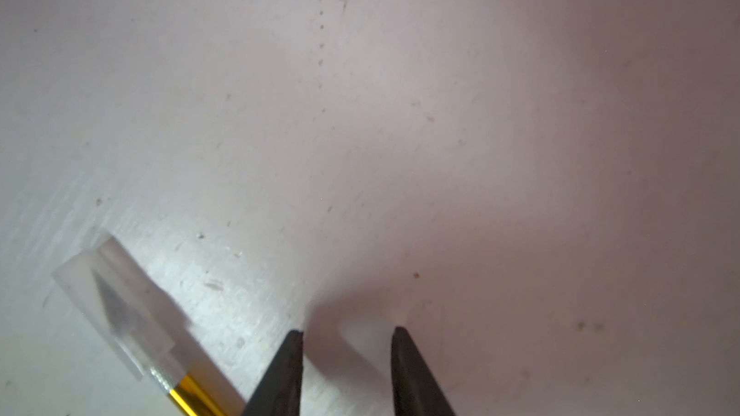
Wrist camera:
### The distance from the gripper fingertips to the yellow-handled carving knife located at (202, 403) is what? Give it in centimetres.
5.4

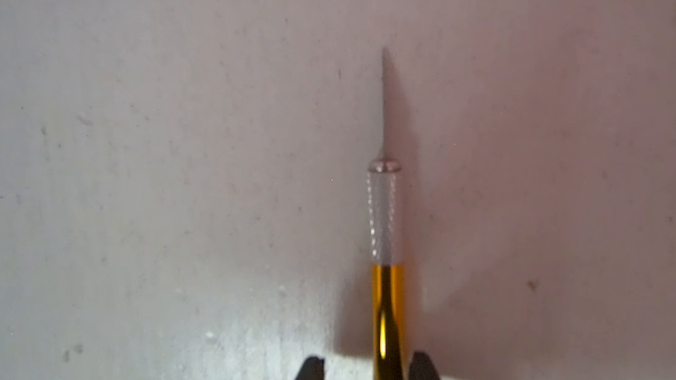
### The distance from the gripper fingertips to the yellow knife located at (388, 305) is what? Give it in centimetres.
1.5

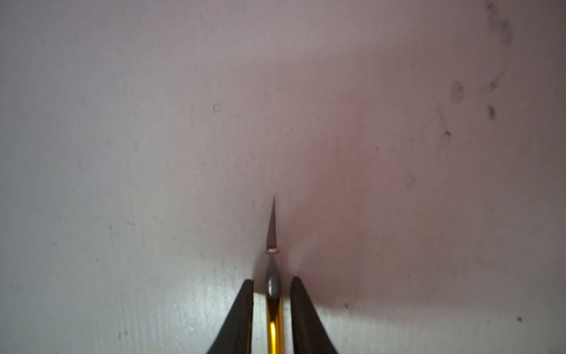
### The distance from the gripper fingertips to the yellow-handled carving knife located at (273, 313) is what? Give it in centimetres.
0.9

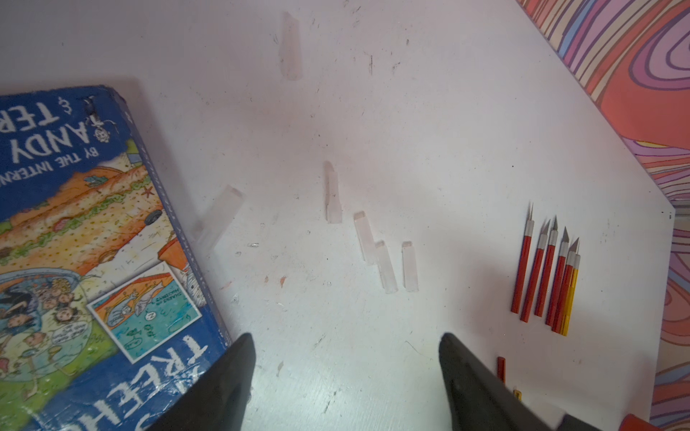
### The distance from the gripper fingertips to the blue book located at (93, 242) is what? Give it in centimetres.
13.9

